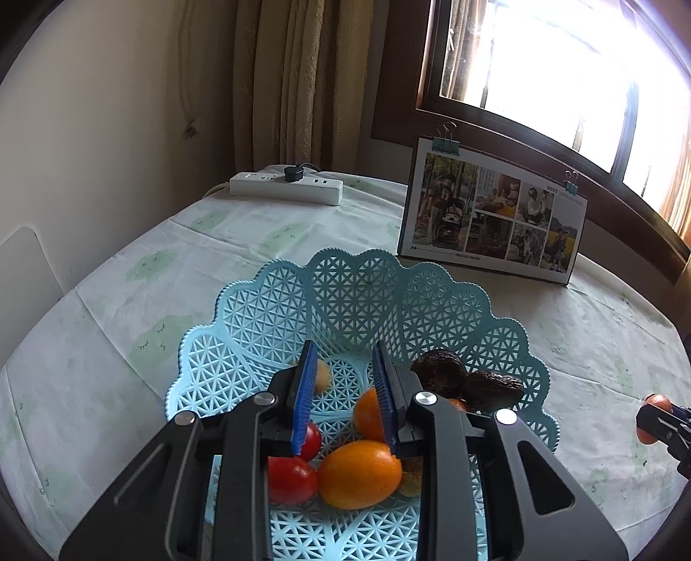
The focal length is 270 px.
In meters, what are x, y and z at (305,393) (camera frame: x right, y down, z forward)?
(-0.013, 0.038, 0.084)

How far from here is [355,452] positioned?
0.350 ft

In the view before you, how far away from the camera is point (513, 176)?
25.8 centimetres

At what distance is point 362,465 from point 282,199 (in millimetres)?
376

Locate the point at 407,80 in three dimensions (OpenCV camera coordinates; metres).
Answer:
(0.173, -0.546, 0.548)

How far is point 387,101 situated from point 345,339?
695 millimetres

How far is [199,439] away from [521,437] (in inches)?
3.51

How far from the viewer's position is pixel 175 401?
0.313 feet

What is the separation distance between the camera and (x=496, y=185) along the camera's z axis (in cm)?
26.5

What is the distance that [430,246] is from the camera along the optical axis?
0.297m

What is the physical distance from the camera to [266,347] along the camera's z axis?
0.549ft

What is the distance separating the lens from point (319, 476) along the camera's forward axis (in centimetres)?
10.2

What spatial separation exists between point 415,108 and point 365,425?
746mm

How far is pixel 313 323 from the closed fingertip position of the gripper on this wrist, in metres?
0.067

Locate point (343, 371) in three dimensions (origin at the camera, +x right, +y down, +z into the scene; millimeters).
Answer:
(1, 63, 180)

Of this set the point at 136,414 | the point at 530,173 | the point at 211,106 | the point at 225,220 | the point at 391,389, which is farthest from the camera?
the point at 211,106

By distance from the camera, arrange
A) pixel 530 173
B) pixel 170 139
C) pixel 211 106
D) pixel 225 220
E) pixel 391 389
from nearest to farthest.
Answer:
pixel 391 389 → pixel 530 173 → pixel 225 220 → pixel 170 139 → pixel 211 106

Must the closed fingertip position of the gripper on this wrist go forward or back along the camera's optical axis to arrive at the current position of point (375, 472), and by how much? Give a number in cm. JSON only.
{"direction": "back", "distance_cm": 3.2}

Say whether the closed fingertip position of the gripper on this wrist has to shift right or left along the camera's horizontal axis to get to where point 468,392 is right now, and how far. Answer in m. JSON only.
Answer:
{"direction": "right", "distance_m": 0.075}

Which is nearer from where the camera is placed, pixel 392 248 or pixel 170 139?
pixel 392 248

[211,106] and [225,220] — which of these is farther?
[211,106]

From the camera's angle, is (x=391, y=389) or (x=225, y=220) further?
(x=225, y=220)

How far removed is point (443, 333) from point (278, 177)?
1.137ft

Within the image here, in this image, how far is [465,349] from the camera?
17.7cm

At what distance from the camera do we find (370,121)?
66.5 cm

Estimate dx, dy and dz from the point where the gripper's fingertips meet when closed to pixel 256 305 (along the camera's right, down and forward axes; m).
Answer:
(-0.057, -0.020, 0.039)

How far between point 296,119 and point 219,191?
1.009ft
